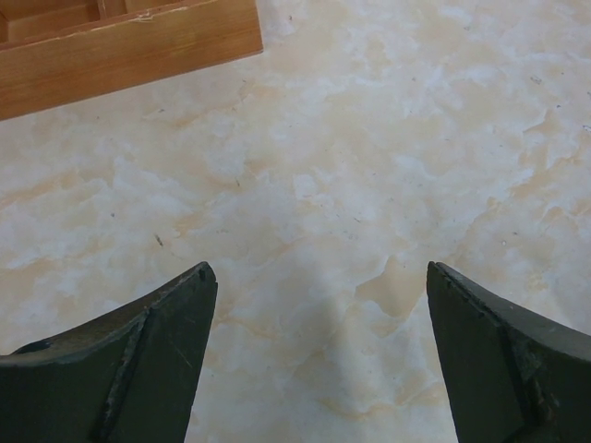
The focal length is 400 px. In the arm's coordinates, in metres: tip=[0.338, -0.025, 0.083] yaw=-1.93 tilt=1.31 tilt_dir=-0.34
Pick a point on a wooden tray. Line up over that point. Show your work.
Wooden tray: at (89, 55)
Where the gripper would land: (328, 312)
Gap right in the image ≈ -0.143 m
Gap up in the image ≈ 0.146 m
Image right, in the arm's axes = (cos(yaw), sin(yaw)) = (cos(-1.93), sin(-1.93)) = (-0.352, -0.936)
Image up, in the arm's axes = (-sin(yaw), cos(yaw)) = (0.936, -0.352)
Move = gap right × image right + gap up × image up = -0.143 × (-0.352, -0.936) + 0.146 × (0.936, -0.352) = (0.187, 0.082) m
Goal = tip + move = (0.338, -0.025) + (0.187, 0.082) = (0.525, 0.057) m
Distance to move = √(0.187² + 0.082²) = 0.204 m
Already lined up (within 0.02 m)? 0.204 ≥ 0.02, so no
